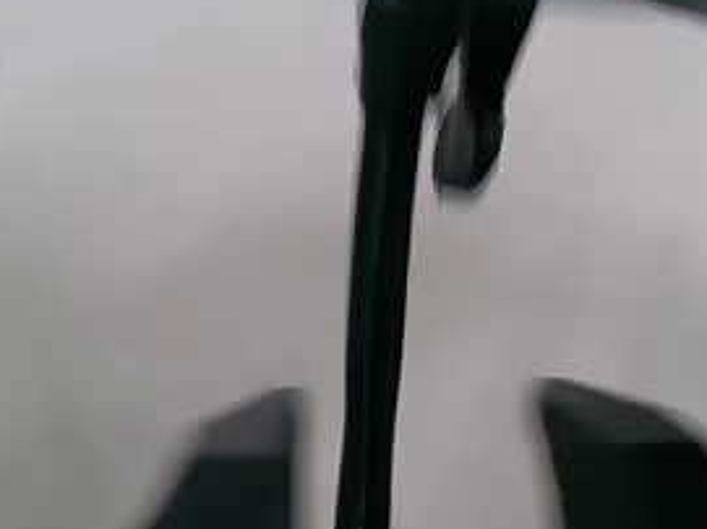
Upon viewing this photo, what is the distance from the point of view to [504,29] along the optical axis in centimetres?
10.2

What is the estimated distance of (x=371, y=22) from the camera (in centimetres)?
10.2

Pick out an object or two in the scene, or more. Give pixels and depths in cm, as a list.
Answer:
- hose (361, 472): 11.3 cm

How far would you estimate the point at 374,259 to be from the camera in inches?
4.16

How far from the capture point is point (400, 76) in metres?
0.10
